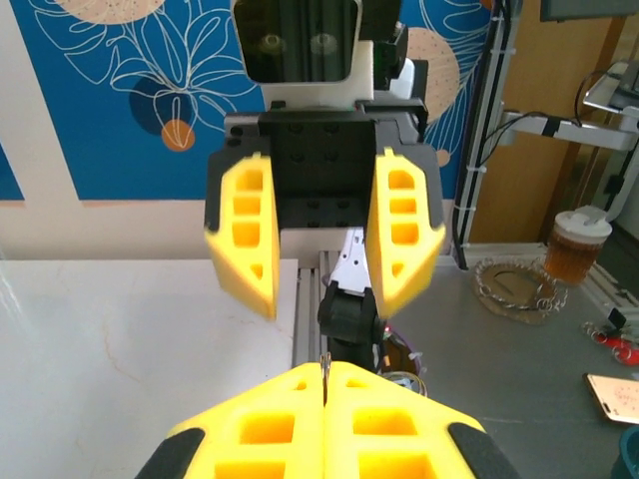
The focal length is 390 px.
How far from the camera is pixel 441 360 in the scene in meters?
0.605

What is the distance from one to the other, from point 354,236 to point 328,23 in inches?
15.32

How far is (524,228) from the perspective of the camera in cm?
108.8

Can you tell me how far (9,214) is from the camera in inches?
32.06

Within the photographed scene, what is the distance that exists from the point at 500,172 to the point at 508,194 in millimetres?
73

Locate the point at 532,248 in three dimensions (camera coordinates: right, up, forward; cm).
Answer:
(47.5, -2.2, 87.1)

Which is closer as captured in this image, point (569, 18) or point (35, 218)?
point (569, 18)

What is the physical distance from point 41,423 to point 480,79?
837 millimetres

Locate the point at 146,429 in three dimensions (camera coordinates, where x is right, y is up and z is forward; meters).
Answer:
(-0.226, -0.248, 0.506)

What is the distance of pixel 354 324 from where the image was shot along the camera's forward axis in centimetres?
49.7

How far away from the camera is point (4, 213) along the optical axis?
813 mm

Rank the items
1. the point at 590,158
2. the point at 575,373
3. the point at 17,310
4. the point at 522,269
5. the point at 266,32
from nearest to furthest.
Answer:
1. the point at 266,32
2. the point at 575,373
3. the point at 17,310
4. the point at 522,269
5. the point at 590,158

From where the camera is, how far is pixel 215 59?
0.664 metres

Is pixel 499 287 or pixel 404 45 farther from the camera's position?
pixel 499 287

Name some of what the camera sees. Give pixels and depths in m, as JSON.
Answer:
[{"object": "cup", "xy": [574, 244], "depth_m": 0.716}]

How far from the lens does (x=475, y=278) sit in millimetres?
769

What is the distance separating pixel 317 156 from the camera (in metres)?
0.181

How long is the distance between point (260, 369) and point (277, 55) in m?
0.522
